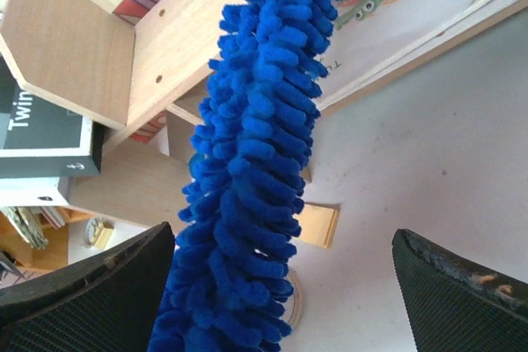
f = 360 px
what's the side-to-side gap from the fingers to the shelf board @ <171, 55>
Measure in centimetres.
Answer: Best guess: 11.0 centimetres left.
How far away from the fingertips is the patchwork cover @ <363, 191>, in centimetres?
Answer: No patchwork cover in view, so I can't say.
